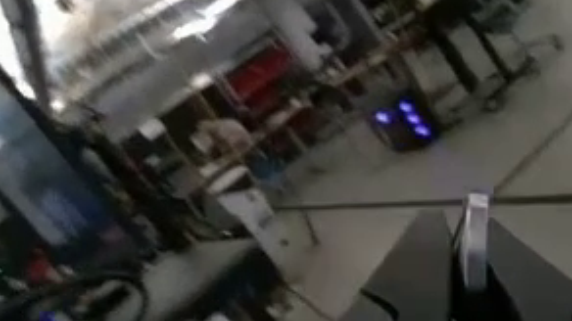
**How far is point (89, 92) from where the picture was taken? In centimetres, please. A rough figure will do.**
453

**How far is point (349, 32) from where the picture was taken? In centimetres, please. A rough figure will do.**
479

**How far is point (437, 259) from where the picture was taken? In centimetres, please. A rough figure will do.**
8

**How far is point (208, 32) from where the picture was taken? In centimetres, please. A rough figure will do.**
467

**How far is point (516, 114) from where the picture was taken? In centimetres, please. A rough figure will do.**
403

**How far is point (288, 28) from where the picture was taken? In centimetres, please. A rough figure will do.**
476

